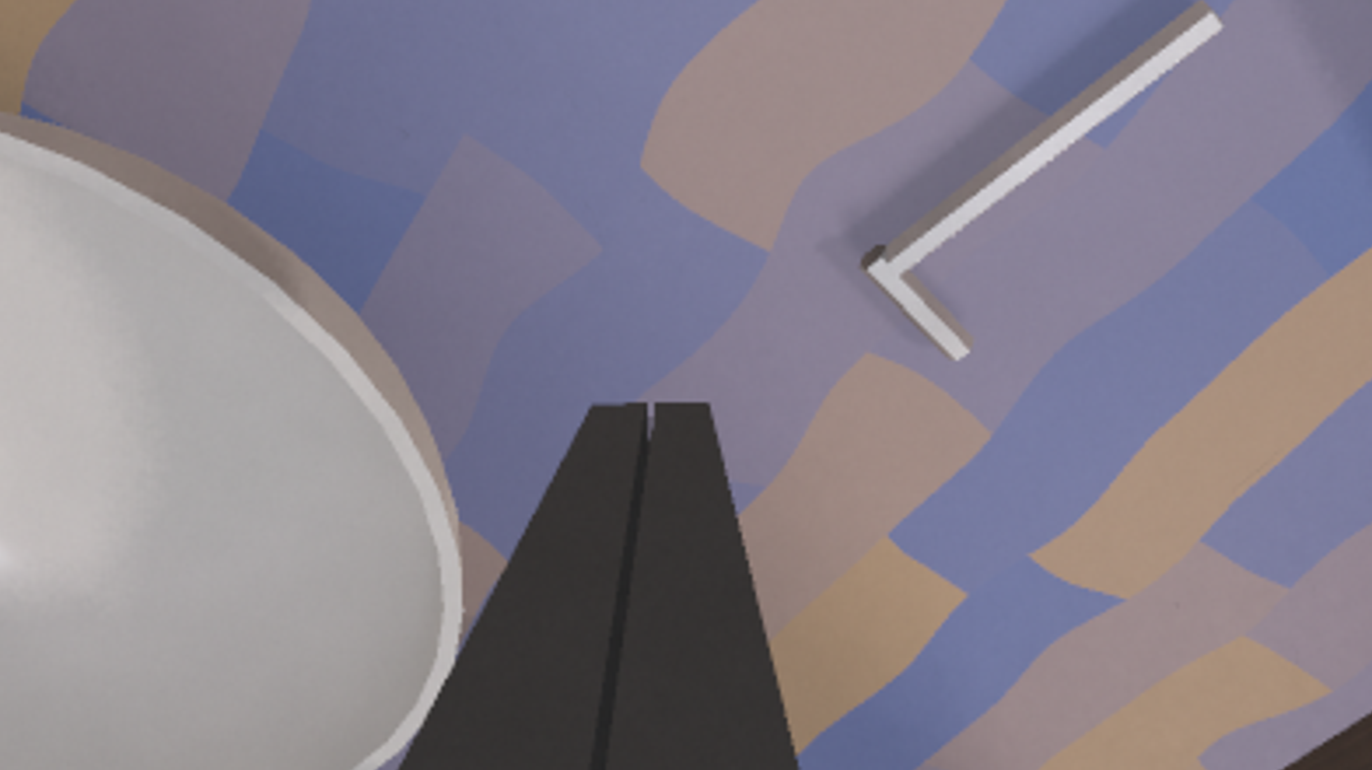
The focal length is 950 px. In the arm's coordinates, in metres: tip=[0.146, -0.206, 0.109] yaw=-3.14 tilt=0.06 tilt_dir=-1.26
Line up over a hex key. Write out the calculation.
Hex key: pixel (1016, 169)
Where the gripper would land: (686, 207)
Error right in the image ≈ 0.055 m
Error up in the image ≈ 0.008 m
Image right, in the arm's axes = (cos(yaw), sin(yaw)) = (cos(-3.14), sin(-3.14)) = (-1.000, -0.002)
Image up, in the arm's axes = (-sin(yaw), cos(yaw)) = (0.002, -1.000)
Move = error right * image right + error up * image up = 0.055 * (-1.000, -0.002) + 0.008 * (0.002, -1.000) = (-0.055, -0.008) m
Goal = tip + move = (0.146, -0.206) + (-0.055, -0.008) = (0.091, -0.214) m
Length of the move = sqrt((-0.055)^2 + (-0.008)^2) = 0.056 m
Lined up to begin with (within 0.02 m)? 0.056 >= 0.02, so no
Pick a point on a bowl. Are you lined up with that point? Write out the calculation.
Bowl: pixel (12, 467)
Where the gripper would land: (686, 207)
Error right in the image ≈ -0.135 m
Error up in the image ≈ -0.053 m
Image right, in the arm's axes = (cos(yaw), sin(yaw)) = (cos(-3.14), sin(-3.14)) = (-1.000, -0.002)
Image up, in the arm's axes = (-sin(yaw), cos(yaw)) = (0.002, -1.000)
Move = error right * image right + error up * image up = -0.135 * (-1.000, -0.002) + (-0.053) * (0.002, -1.000) = (0.135, 0.053) m
Goal = tip + move = (0.146, -0.206) + (0.135, 0.053) = (0.281, -0.153) m
Length of the move = sqrt(0.135^2 + 0.053^2) = 0.145 m
Lined up (within 0.02 m)? 0.145 >= 0.02, so no
